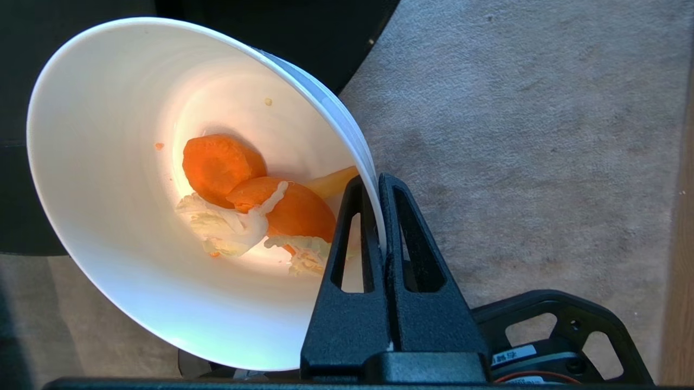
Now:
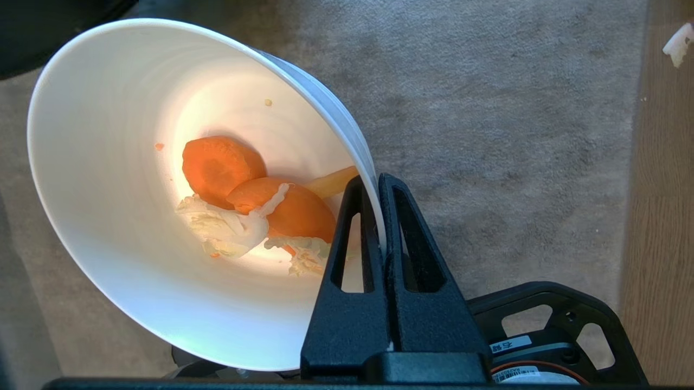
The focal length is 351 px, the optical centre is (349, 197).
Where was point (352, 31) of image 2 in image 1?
[397, 128]
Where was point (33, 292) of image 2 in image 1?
[77, 356]
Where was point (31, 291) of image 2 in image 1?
[75, 354]
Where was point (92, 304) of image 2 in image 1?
[135, 369]
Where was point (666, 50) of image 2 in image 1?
out of view
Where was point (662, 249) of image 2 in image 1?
out of view
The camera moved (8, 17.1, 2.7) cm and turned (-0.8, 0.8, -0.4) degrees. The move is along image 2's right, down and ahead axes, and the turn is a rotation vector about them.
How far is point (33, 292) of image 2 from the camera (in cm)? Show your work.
In image 1: (77, 356)
Lens distortion: small
With the camera's turn undone = (77, 356) rotated by (0.8, -0.8, 0.4) degrees = (70, 350)
Shift in y = 350 - 292 = 58 px
Pixels from centre = 350 - 197 = 153 px
Depth = (focal length * move down - pixels from centre * move ahead) / shift = (351 * 17.1 - 153 * 2.7) / 58 = (6002.1 - 413.1) / 58 = 5589 / 58 = 96.4 cm
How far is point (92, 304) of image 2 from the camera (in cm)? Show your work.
In image 1: (135, 369)
Lens distortion: small
With the camera's turn undone = (135, 369) rotated by (0.8, -0.8, 0.4) degrees = (129, 363)
Shift in y = 363 - 304 = 59 px
Pixels from centre = 363 - 197 = 166 px
Depth = (focal length * move down - pixels from centre * move ahead) / shift = (351 * 17.1 - 166 * 2.7) / 59 = (6002.1 - 448.2) / 59 = 5553.9 / 59 = 94.1 cm
